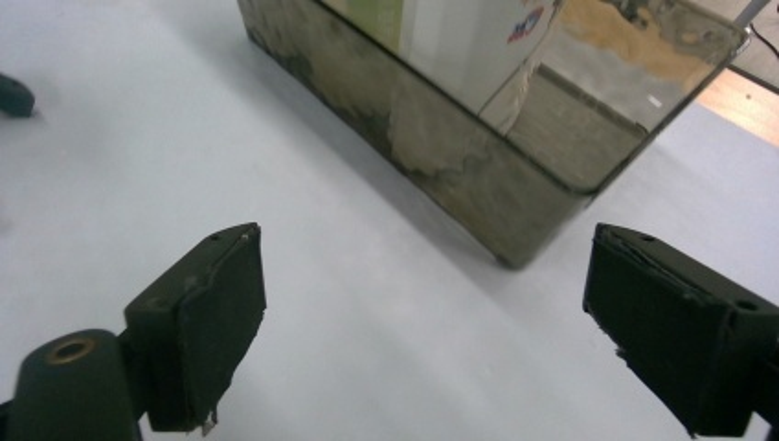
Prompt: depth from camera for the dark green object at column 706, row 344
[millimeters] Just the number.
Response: 75

